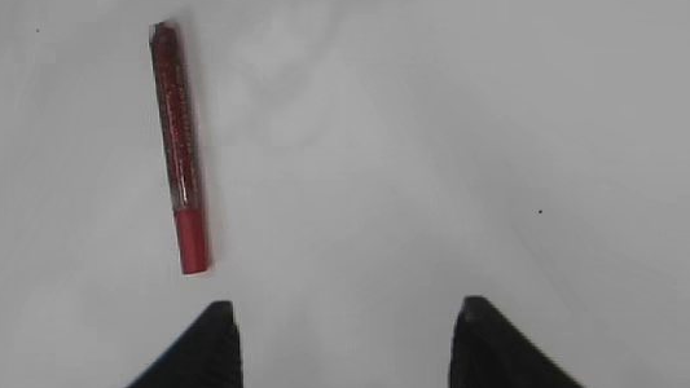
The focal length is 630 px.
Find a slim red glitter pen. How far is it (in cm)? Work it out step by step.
Position in the image: (166, 43)
Opposite edges: (163, 23), (197, 271)
Size in pixels = √((197 - 163)² + (271 - 23)²) = 250 px
Real size ≈ 12.7 cm
Depth = focal length · real size / size in pixels = 630 · 12.7 / 250 = 32.0 cm
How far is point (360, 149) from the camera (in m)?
0.315
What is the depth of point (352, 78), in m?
0.316
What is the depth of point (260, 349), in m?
0.324
